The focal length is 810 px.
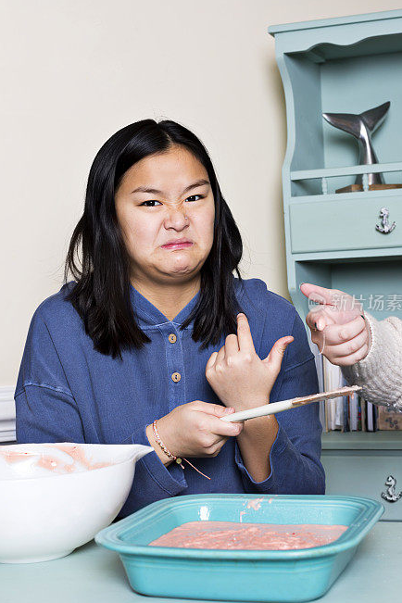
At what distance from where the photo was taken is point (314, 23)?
2.21m

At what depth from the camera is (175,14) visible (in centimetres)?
232

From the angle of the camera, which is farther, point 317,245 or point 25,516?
point 317,245

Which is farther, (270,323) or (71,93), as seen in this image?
(71,93)

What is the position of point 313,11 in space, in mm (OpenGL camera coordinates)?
(347, 893, -2482)

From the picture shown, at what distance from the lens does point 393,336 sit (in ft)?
4.14

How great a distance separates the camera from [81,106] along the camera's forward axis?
2.12 m

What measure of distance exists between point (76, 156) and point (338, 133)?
2.93 feet

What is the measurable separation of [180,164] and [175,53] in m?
0.97

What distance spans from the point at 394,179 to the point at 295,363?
114 cm

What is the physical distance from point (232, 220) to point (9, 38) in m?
0.81

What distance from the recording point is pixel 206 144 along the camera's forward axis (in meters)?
2.36

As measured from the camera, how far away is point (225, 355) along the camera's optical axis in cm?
121

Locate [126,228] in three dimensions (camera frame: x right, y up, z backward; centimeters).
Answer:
(-14, 13, -146)

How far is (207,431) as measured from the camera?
1.13 m

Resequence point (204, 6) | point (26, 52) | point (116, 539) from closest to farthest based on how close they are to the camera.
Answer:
point (116, 539) → point (26, 52) → point (204, 6)

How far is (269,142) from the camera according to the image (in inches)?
96.3

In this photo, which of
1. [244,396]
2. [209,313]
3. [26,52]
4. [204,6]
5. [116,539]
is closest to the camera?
[116,539]

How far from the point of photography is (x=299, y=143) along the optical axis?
2330 mm

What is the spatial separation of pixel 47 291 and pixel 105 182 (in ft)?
2.08

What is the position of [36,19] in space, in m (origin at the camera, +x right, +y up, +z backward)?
(-0.41, 0.70, -2.02)

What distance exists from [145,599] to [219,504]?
0.77 feet
